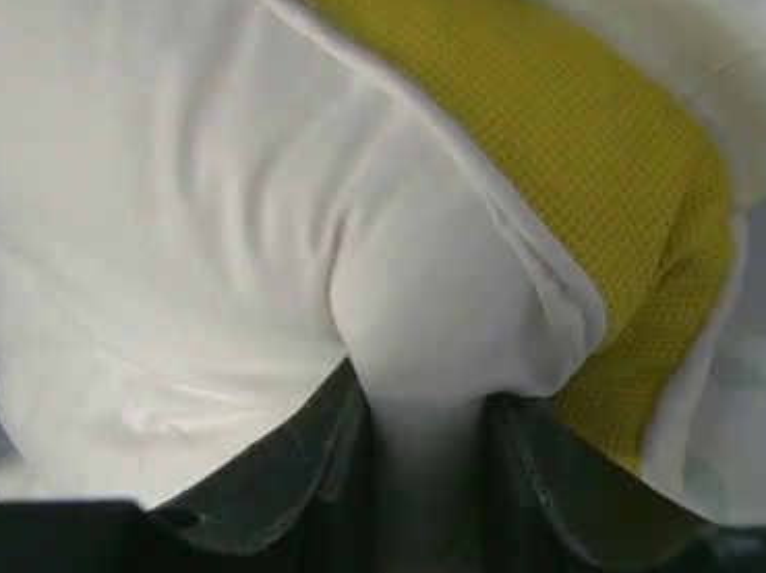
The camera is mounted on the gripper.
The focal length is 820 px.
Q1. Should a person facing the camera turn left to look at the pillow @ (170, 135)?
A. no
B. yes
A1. A

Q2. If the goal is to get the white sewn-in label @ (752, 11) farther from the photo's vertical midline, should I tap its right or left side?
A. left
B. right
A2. A

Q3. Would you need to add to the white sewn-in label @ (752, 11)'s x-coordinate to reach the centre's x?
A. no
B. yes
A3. A

